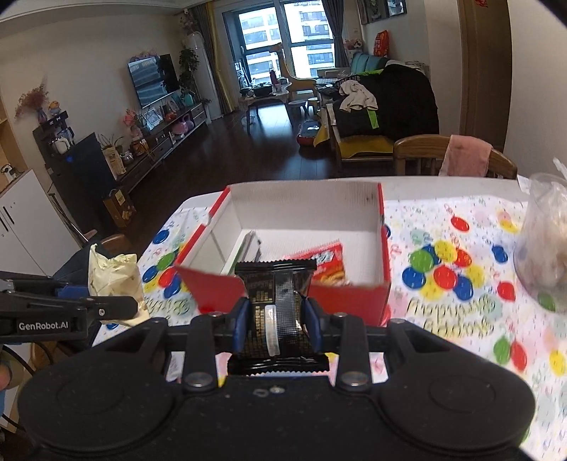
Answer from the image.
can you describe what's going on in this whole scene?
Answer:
a black gripper is holding a shiny black packet over a table with a colorful spotted cover, and an open box with a white inside and a couple of packets in it sits just behind. further back there's a living area with a dark floor, a tv on the left wall, chairs with clothes piled on them and a big window looking out at tall buildings.
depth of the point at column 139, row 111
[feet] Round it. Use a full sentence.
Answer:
The distance between the lens and the point at column 139, row 111 is 9 feet.
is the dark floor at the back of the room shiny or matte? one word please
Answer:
shiny
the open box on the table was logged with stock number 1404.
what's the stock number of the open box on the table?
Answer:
the open box's stock number is 1404.
